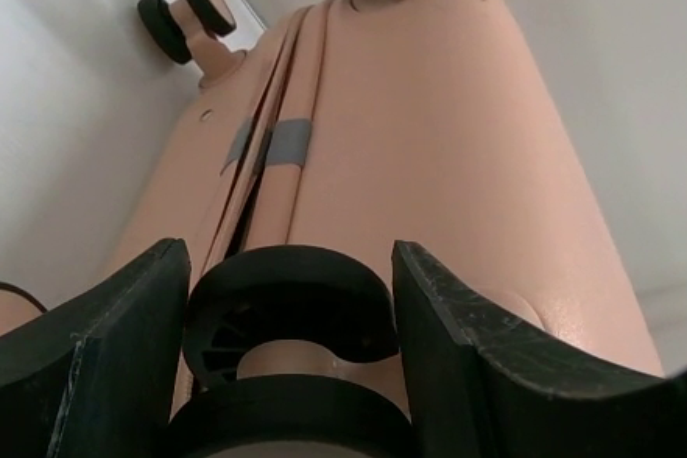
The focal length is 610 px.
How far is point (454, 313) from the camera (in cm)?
9.6
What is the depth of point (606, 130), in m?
0.714
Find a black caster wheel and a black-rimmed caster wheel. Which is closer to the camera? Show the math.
Black caster wheel: at (317, 295), depth ~ 13.6 cm
Black-rimmed caster wheel: at (206, 2), depth ~ 41.2 cm
Comparison: 13.6 < 41.2
Closer to the camera: black caster wheel
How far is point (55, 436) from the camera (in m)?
0.073
